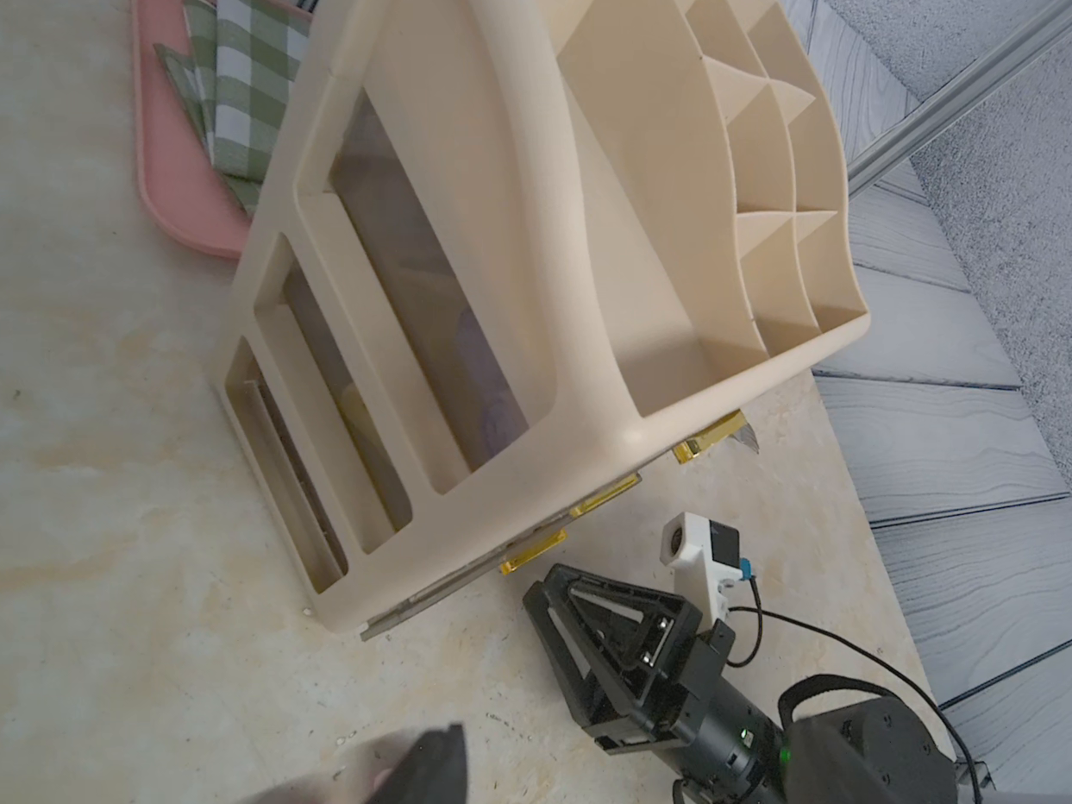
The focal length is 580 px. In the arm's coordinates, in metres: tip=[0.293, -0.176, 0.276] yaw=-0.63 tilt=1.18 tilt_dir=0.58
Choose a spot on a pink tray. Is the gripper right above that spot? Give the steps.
Pink tray: pixel (192, 208)
Spot straight below the gripper: (245, 793)
Error right in the picture ≈ -0.113 m
Error up in the picture ≈ 0.273 m
Picture right, in the arm's axes = (cos(yaw), sin(yaw)) = (cos(-0.63), sin(-0.63)) = (0.808, -0.589)
Picture up, in the arm's axes = (-sin(yaw), cos(yaw)) = (0.589, 0.808)
Move = error right × picture right + error up × picture up = -0.113 × (0.808, -0.589) + 0.273 × (0.589, 0.808) = (0.069, 0.287) m
Target = tip + move = (0.293, -0.176) + (0.069, 0.287) = (0.362, 0.111) m
Distance to move = √(0.069² + 0.287²) = 0.295 m
Lined up (within 0.02 m)? 0.295 ≥ 0.02, so no
